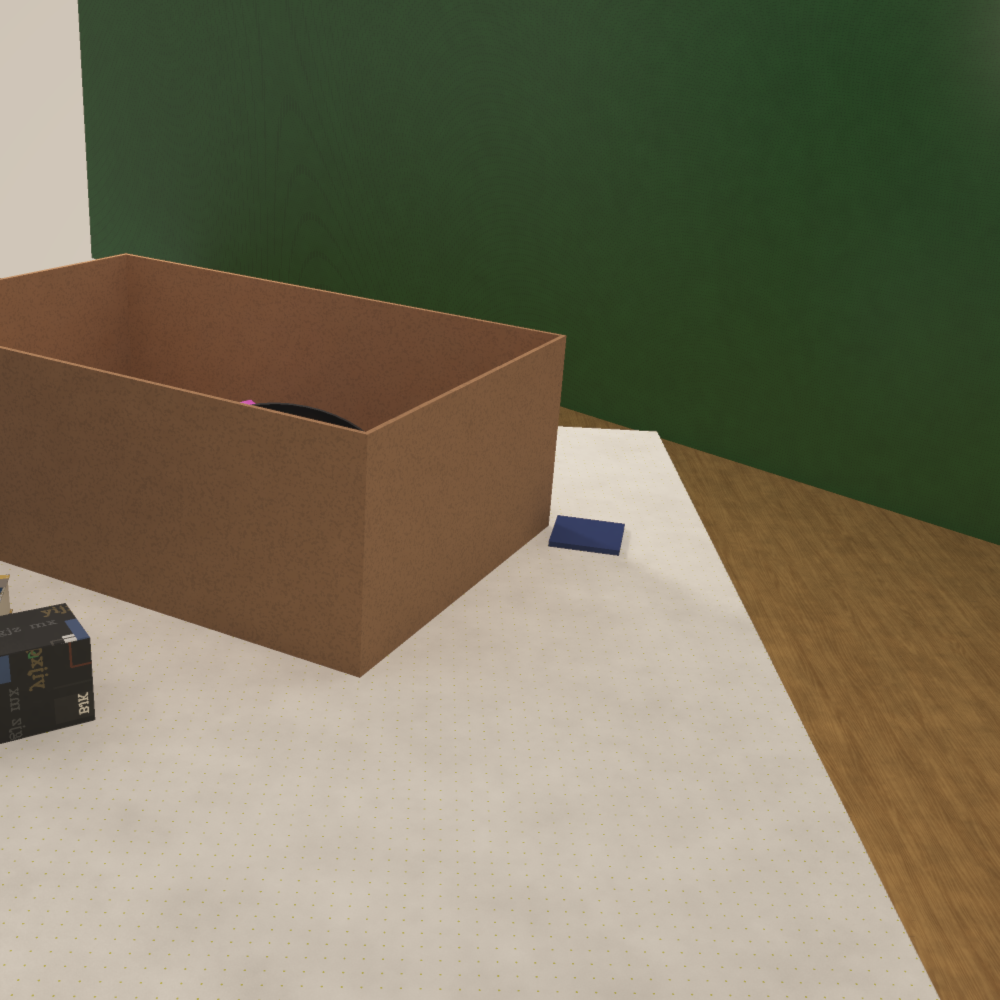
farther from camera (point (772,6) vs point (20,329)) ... point (772,6)
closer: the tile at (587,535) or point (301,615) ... point (301,615)
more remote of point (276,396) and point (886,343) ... point (886,343)
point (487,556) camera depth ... 1.25 m
